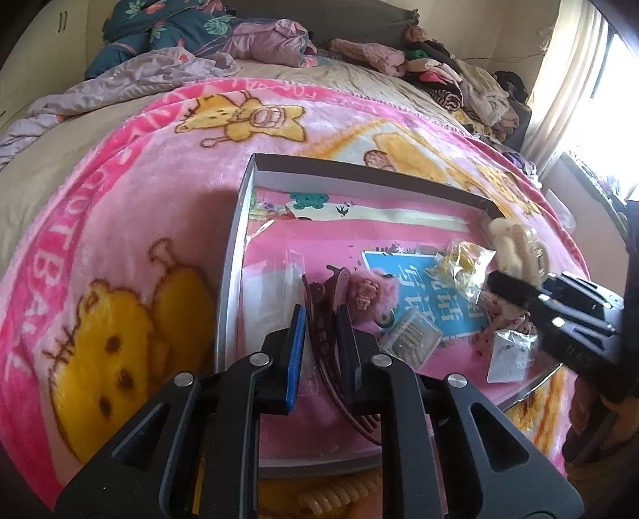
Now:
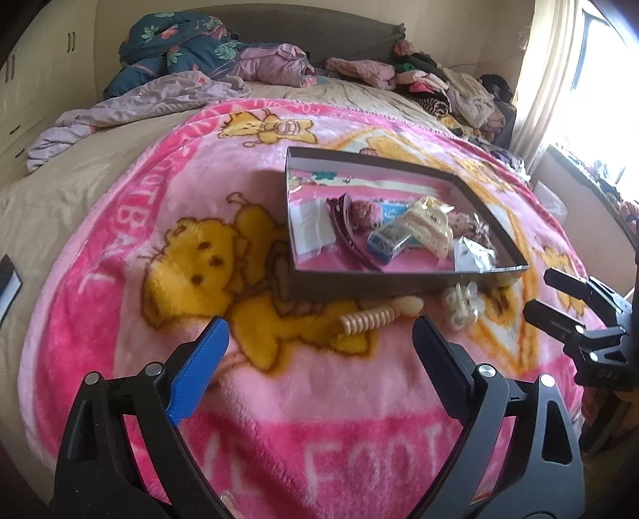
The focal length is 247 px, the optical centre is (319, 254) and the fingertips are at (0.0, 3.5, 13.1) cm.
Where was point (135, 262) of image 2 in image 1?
[40, 362]
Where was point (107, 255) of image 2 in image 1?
[23, 329]
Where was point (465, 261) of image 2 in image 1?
[504, 361]
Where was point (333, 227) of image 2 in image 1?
[309, 339]
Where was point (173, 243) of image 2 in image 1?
[83, 324]
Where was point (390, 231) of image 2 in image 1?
[409, 336]
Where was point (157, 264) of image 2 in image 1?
[61, 371]
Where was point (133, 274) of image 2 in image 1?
[41, 379]
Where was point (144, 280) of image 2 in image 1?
[50, 397]
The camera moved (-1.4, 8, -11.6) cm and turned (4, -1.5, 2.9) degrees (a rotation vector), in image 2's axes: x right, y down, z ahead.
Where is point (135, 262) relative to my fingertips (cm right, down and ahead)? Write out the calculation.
Same point in image 1: (40, 362)
Lens distortion: too large to triangulate
Depth by eye ≈ 18.3 cm
Right of the camera ≈ -17.1 cm
Down from the camera ≈ 0.8 cm
Offset = (right, down, depth) - fingertips = (-17.1, 0.8, 18.3) - (0.0, 3.5, 13.1) = (-17.1, -2.7, 5.2) cm
If I closed now, would that point be between the fingertips? no
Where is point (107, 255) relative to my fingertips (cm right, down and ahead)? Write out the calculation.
Same point in image 1: (23, 329)
Lens distortion: too large to triangulate
Depth by eye ≈ 19.4 cm
Right of the camera ≈ -23.1 cm
Down from the camera ≈ 0.1 cm
Offset = (right, down, depth) - fingertips = (-23.1, 0.1, 19.4) - (0.0, 3.5, 13.1) = (-23.1, -3.4, 6.3) cm
If I closed now, would that point be between the fingertips? no
